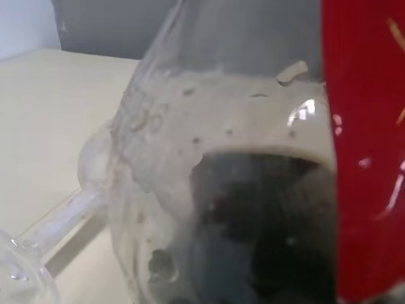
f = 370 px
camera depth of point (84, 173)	26.2 centimetres.
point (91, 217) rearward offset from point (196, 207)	11.8 centimetres.
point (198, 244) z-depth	13.2 centimetres.
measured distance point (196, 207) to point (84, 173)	13.3 centimetres.
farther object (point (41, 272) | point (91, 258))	Point (91, 258).
